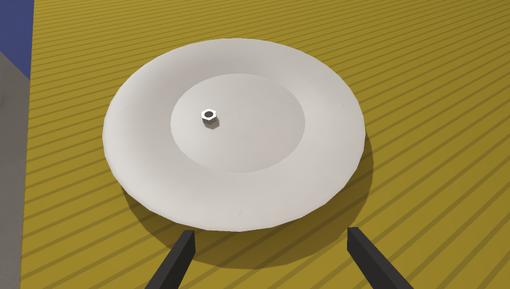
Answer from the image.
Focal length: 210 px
Tell me which is closer to the gripper: the plate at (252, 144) or the nut.
Answer:
plate
Would the gripper have to move left or right to meet the point at (28, 241)?
Answer:
left
Find the left/right offset of the point at (195, 76) relative to the tips of the gripper. Measure in inches. Just the number. Positive means right.
Answer:
-3.0
Does aligning the hand with the point at (337, 195) involve moving right?
Answer:
yes
Along the approach direction, how far is the point at (28, 241) past the fingertips in inches? Just the number.
Answer:
1.8
What is the forward (approach-axis) distance from the jaw tips to the point at (337, 195) in inches? Just the number.
Answer:
3.2
